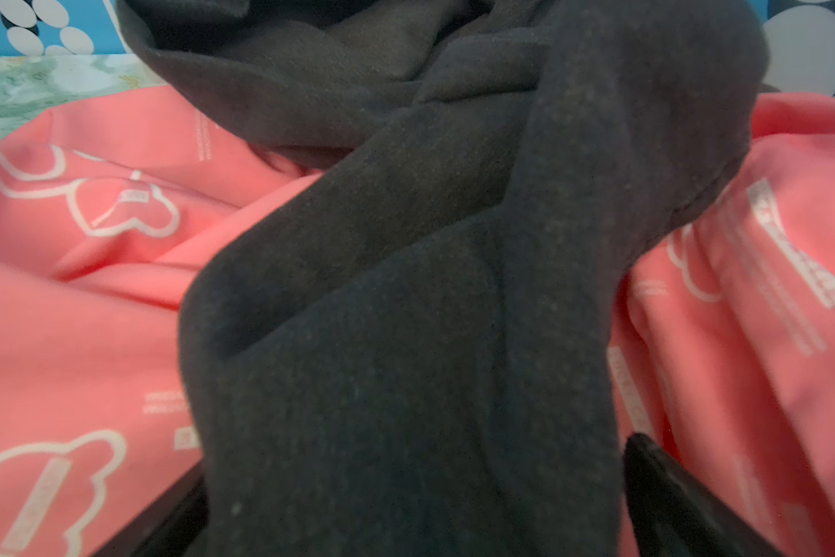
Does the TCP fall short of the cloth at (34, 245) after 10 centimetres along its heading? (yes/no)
no
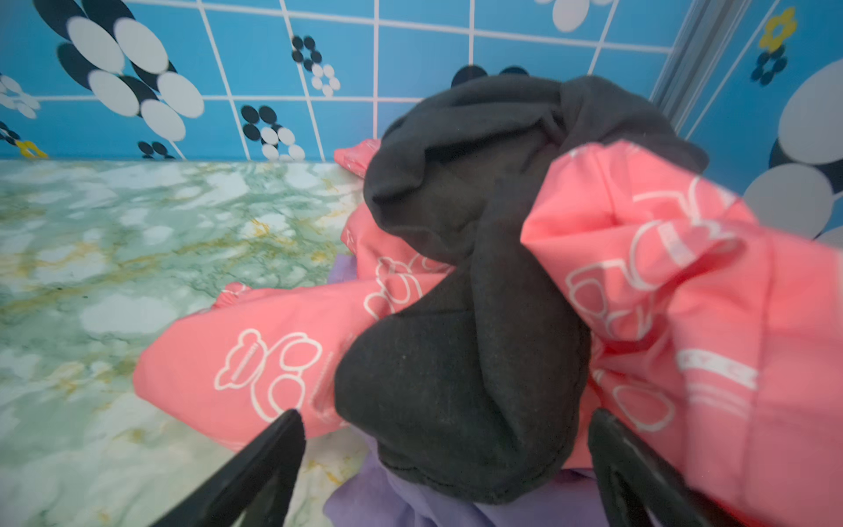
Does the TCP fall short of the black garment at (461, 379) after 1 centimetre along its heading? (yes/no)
yes
